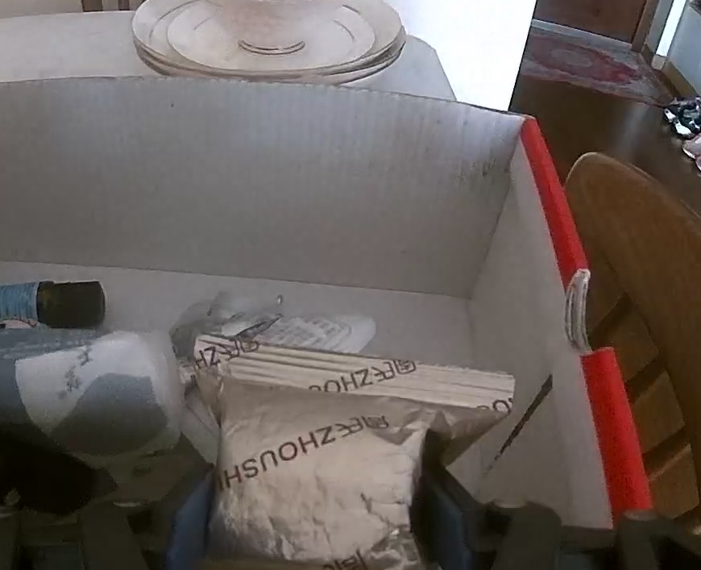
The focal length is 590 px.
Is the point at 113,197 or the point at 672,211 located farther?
the point at 672,211

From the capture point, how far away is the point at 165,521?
0.09m

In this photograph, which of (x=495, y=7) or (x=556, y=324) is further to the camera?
(x=495, y=7)

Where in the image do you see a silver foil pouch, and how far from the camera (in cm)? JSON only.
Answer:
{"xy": [325, 472], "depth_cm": 12.2}

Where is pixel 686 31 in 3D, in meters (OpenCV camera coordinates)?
(1.591, -1.227, 2.349)

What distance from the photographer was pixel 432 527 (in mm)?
111

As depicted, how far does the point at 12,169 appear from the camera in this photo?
247 mm

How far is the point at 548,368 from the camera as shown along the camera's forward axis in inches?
7.02

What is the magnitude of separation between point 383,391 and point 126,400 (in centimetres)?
6.1

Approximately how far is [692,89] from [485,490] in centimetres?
280.0

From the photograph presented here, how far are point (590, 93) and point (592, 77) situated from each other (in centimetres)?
15.3

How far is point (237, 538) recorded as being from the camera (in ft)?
0.37

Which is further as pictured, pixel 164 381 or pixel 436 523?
pixel 164 381

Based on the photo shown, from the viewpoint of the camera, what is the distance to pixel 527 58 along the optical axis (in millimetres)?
2343

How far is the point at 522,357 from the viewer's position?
0.677 feet

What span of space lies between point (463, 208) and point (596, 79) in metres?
2.47

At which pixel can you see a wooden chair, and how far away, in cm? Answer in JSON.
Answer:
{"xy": [696, 351], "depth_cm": 31.2}

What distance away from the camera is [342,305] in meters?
0.29

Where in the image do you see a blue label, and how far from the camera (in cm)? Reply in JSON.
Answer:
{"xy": [26, 300], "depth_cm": 24.1}

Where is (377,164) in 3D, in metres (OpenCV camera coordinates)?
(0.011, -0.050, 0.248)
